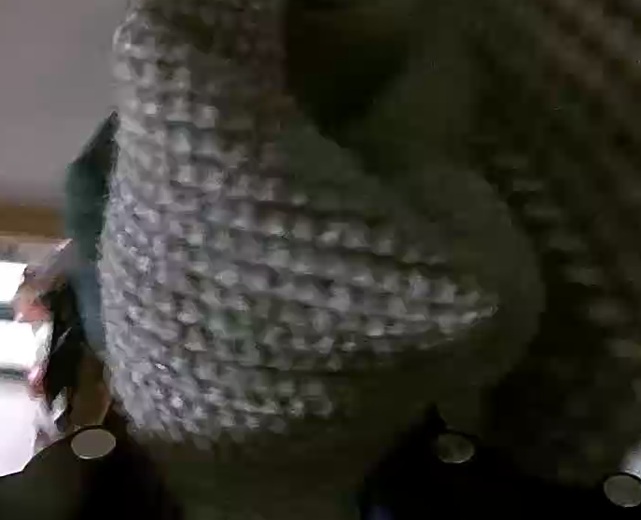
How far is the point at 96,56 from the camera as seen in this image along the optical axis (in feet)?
3.736

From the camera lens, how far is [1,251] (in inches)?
59.94

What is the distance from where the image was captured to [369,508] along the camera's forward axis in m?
0.085

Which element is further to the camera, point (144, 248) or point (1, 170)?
point (1, 170)

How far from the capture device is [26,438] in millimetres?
2372

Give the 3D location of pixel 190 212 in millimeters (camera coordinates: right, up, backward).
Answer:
(-16, 6, -72)

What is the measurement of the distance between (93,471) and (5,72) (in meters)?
1.356

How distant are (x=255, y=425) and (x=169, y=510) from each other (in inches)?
0.78

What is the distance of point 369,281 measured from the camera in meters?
0.071

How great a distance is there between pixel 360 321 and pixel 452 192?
0.032 metres

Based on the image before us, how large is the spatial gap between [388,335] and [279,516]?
35 mm

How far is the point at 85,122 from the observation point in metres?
1.270

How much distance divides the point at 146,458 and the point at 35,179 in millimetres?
1523

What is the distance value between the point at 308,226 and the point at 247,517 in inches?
1.81

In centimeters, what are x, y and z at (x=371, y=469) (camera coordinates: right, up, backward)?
(0.8, -3.3, -8.6)

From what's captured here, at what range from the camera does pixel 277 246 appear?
2.79 inches

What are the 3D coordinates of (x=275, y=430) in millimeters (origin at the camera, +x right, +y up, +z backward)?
(-6, -23, -76)

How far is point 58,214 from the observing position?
4.913 ft

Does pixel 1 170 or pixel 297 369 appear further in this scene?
pixel 1 170

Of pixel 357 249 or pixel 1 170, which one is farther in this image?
pixel 1 170

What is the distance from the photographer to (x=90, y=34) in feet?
3.601
